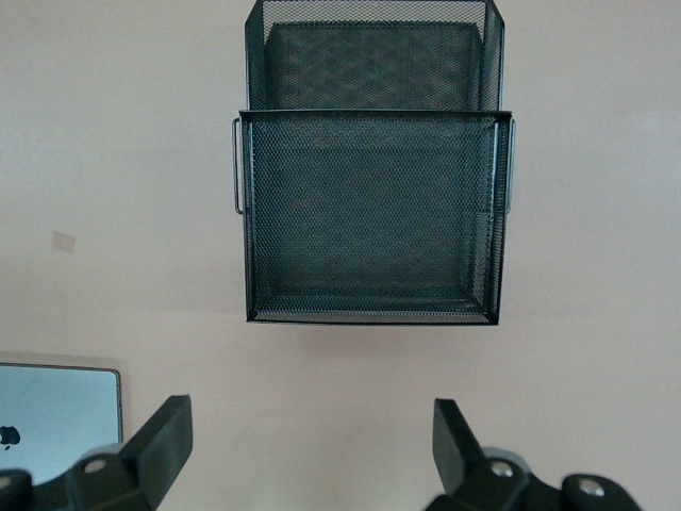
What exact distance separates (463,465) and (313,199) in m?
0.442

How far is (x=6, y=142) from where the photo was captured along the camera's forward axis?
531 mm

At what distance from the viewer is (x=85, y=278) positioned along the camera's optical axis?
1.828 ft

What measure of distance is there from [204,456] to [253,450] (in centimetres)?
7.3

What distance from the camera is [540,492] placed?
102mm

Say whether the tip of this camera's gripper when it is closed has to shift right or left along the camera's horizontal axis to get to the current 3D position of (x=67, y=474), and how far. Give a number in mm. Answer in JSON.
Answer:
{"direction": "left", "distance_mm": 58}

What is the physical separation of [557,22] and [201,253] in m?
0.533

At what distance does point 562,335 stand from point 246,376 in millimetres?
438

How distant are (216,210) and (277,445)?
0.343 meters

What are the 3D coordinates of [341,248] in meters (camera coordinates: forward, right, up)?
(0.540, -0.003, 0.011)

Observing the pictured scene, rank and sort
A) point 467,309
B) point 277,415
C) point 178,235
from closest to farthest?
point 467,309, point 178,235, point 277,415

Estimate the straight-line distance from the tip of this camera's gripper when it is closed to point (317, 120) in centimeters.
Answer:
28.9

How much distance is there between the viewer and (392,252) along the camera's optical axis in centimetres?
53.9

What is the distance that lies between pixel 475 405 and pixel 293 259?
12.78 inches

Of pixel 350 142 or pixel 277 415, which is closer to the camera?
pixel 350 142

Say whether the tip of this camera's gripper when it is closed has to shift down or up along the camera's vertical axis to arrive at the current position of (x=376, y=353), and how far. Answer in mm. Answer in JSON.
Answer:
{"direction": "down", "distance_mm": 73}

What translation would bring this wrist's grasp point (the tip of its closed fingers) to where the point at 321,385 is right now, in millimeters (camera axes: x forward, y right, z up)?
(410, -19, -120)

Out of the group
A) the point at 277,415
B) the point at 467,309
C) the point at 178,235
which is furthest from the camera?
the point at 277,415

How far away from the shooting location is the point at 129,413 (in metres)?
0.587

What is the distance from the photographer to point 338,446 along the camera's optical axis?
58.7 centimetres

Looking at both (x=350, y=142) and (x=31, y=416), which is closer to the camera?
(x=350, y=142)

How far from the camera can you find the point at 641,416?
0.572m

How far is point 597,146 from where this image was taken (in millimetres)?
519

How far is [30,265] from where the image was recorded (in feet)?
1.823

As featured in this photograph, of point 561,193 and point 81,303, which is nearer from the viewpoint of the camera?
point 561,193

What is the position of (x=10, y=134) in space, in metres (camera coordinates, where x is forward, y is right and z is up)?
(0.529, -0.432, 0.159)

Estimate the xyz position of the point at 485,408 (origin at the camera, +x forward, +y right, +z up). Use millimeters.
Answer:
(574, 200, -212)
